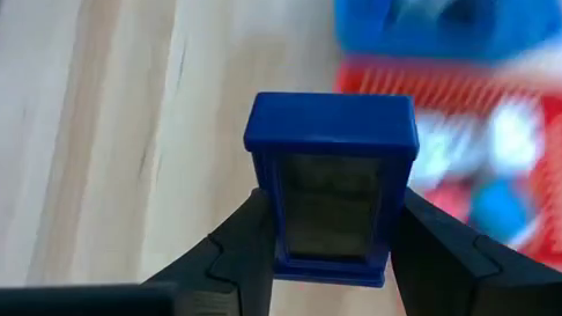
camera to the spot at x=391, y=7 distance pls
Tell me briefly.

Roughly 25.8 cm.

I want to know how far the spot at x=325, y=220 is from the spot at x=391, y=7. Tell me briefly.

Roughly 21.5 cm in a straight line.

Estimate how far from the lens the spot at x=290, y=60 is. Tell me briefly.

Around 28.8 cm.

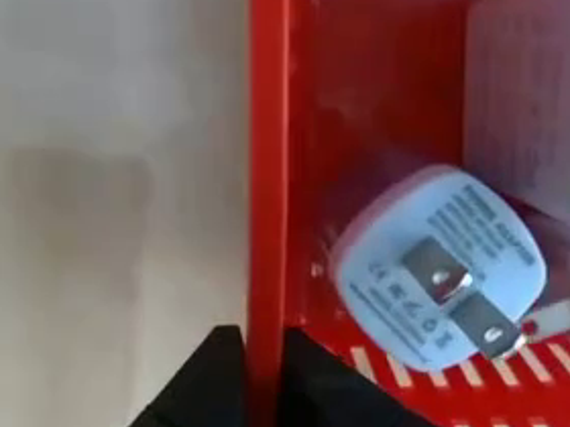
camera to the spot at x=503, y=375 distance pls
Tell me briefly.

Roughly 13.2 cm.

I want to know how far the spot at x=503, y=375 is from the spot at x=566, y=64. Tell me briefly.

Roughly 6.0 cm in a straight line.

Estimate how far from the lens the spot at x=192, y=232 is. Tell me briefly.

Around 14.7 cm.

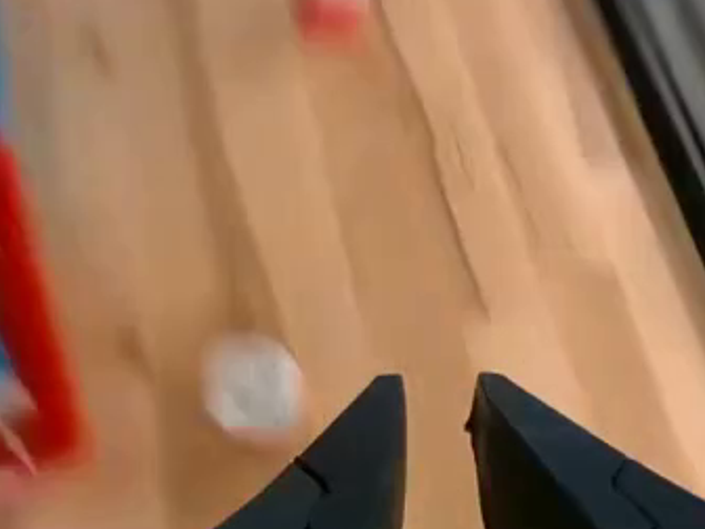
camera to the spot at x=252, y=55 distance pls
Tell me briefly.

Roughly 33.5 cm.

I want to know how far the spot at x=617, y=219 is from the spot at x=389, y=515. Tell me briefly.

Roughly 30.5 cm in a straight line.

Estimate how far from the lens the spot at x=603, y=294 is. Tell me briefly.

Around 32.4 cm.

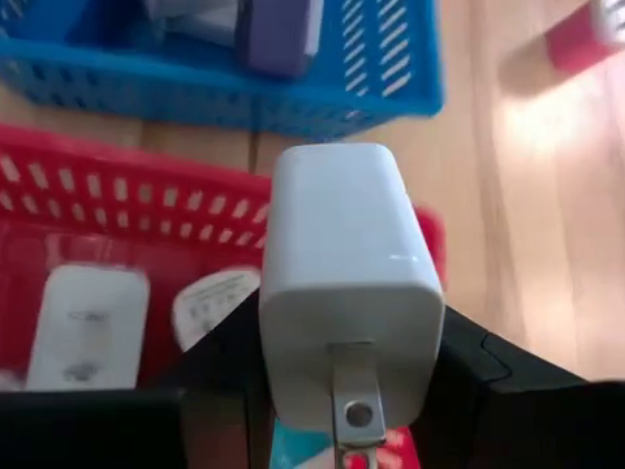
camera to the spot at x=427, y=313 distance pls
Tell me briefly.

Roughly 6.6 cm.

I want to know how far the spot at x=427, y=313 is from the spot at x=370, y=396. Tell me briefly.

Roughly 1.5 cm in a straight line.

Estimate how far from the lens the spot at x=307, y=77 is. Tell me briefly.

Around 18.6 cm.

